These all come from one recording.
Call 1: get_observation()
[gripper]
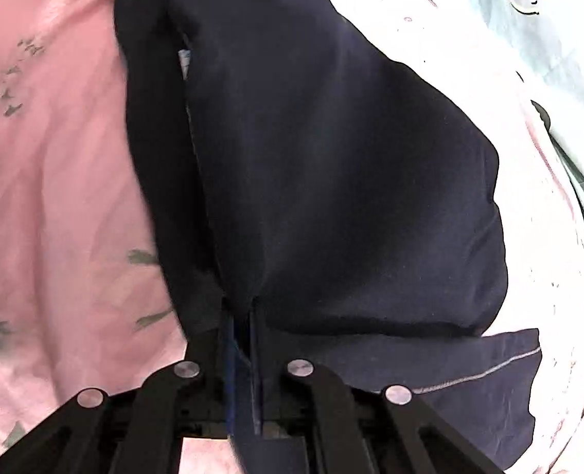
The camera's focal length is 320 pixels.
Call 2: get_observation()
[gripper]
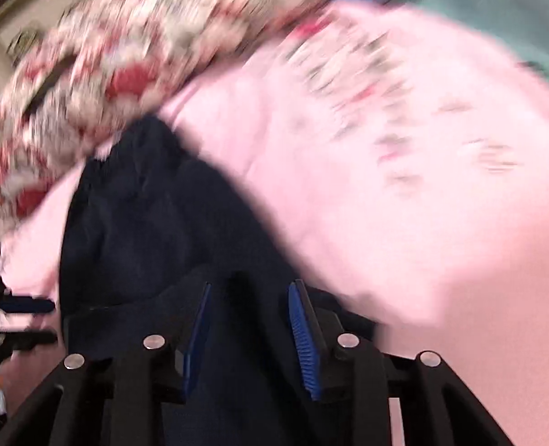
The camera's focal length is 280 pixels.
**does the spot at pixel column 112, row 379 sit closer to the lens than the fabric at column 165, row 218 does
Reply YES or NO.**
YES

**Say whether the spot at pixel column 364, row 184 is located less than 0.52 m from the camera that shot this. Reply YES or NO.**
YES

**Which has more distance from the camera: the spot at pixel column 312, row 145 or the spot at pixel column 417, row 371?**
spot at pixel column 312, row 145

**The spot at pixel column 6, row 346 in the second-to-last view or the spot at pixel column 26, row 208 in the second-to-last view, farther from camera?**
spot at pixel column 26, row 208 in the second-to-last view

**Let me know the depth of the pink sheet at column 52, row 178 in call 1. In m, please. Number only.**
0.151

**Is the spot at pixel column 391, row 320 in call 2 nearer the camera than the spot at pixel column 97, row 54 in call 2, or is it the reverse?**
spot at pixel column 391, row 320 in call 2

